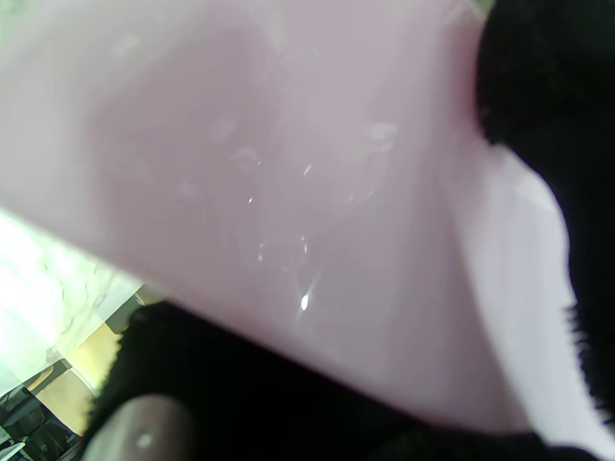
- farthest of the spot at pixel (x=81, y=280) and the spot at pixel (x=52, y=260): the spot at pixel (x=81, y=280)
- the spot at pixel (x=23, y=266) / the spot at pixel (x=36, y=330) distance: 21.0 cm
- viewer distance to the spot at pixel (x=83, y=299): 44.7 cm
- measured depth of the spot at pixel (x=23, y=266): 26.8 cm
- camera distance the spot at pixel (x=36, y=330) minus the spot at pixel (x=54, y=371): -30.0 cm
